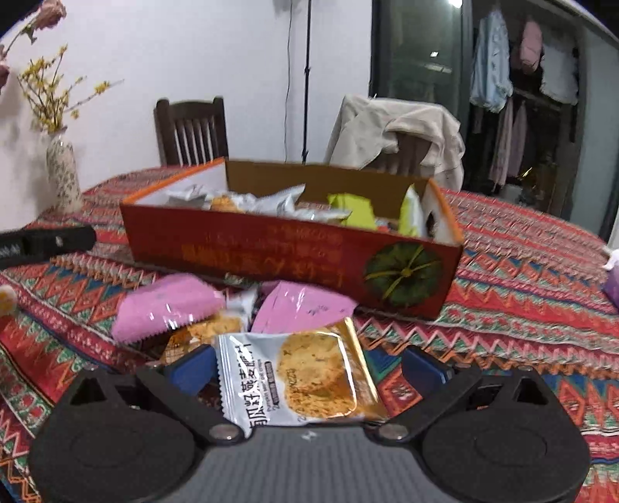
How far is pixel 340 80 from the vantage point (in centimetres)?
150.3

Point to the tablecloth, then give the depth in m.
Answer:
(522,294), 0.253 m

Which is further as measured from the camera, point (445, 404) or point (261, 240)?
point (261, 240)

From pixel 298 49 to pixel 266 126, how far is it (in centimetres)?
58.6

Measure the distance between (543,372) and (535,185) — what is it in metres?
3.973

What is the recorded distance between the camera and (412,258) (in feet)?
0.642

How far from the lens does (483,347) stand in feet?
0.632

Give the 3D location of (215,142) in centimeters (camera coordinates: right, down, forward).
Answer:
(-40.6, -58.6, 108.2)

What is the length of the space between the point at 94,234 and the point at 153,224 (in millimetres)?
91

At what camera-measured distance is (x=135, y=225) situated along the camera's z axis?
0.836 feet

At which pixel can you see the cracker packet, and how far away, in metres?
(298,381), 0.119 metres

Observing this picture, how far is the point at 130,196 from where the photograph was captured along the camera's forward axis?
265mm

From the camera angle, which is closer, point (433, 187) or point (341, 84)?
point (433, 187)

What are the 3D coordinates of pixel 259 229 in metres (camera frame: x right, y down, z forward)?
(-0.039, -0.039, 0.217)

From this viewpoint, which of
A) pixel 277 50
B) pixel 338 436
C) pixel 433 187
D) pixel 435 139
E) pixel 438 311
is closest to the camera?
pixel 338 436

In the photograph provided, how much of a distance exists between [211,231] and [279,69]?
5.621 ft

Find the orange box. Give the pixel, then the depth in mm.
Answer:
(294, 255), 222 mm

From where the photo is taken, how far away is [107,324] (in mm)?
199

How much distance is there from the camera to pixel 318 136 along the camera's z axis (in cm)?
169.3

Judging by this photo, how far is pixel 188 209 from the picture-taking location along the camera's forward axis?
0.225 meters
